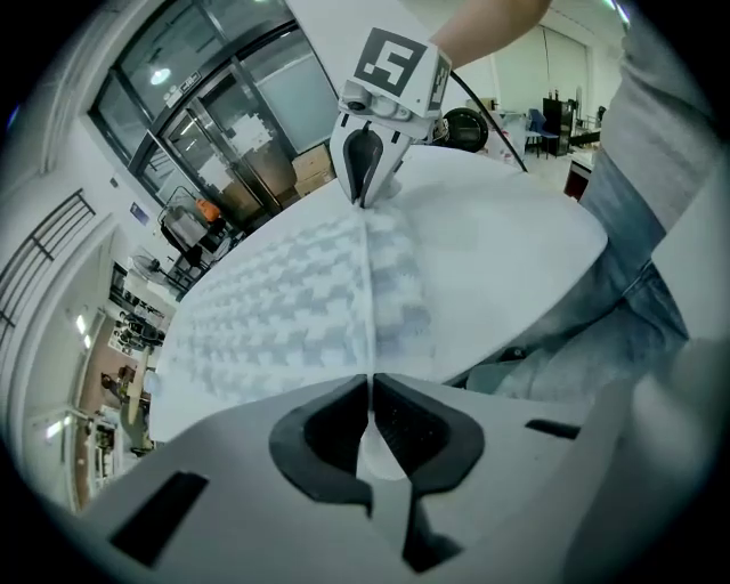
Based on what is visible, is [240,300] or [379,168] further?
[240,300]

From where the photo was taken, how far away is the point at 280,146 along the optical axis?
197.7 centimetres

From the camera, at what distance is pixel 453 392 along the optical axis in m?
0.07

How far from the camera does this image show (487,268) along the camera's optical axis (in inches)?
6.21

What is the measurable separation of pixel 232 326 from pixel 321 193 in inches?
16.15

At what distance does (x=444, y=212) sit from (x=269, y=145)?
3087mm

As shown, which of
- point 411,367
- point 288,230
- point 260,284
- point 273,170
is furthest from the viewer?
point 273,170

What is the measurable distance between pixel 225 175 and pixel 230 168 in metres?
0.16

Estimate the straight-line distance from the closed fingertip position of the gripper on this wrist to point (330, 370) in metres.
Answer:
0.07

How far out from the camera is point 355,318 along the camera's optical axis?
17.1cm

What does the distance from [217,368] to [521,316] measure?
1.306ft

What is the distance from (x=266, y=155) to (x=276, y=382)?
10.459ft

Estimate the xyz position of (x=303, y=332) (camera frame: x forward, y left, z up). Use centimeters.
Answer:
(18.7, 7.1, -4.8)

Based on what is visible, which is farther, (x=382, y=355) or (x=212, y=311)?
(x=212, y=311)

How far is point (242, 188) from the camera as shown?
2.27 meters

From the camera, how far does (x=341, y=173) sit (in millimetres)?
195

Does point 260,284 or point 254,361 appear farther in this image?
point 260,284

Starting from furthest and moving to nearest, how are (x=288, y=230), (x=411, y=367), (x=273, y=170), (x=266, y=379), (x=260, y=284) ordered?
(x=273, y=170)
(x=288, y=230)
(x=260, y=284)
(x=266, y=379)
(x=411, y=367)

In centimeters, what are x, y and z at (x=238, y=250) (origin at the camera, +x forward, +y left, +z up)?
(48.1, 41.6, 13.0)

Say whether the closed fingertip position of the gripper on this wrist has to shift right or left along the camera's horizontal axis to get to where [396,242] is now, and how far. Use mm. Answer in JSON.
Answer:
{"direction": "right", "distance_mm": 29}

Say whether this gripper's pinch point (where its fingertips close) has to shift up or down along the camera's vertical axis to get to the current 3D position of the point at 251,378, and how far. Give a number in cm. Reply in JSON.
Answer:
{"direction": "down", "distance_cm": 5.6}

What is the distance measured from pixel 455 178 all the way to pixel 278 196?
3152 millimetres

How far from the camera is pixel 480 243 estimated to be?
0.18 meters

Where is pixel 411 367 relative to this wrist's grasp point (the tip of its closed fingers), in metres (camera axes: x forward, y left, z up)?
(0.026, -0.030, -0.012)

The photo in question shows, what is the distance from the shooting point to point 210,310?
1.062ft

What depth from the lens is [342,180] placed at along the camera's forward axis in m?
0.20

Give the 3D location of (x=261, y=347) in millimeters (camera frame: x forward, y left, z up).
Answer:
(198, 135, -74)
